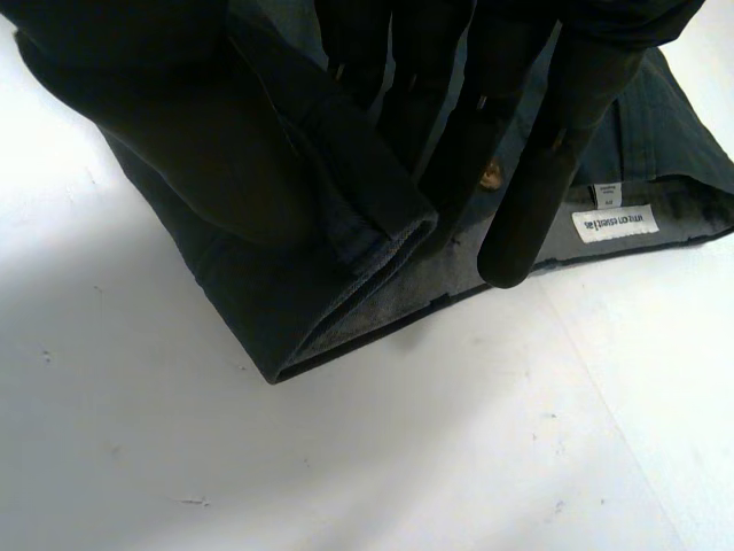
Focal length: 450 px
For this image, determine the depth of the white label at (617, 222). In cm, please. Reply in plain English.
The white label at (617, 222) sits about 24.1cm away.

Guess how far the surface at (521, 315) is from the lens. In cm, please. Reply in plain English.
Approximately 20.2cm.

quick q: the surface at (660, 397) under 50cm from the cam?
Yep.

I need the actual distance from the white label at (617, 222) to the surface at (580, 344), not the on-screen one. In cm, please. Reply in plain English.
About 7.6cm, straight-line.

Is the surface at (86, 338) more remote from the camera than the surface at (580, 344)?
Nope.

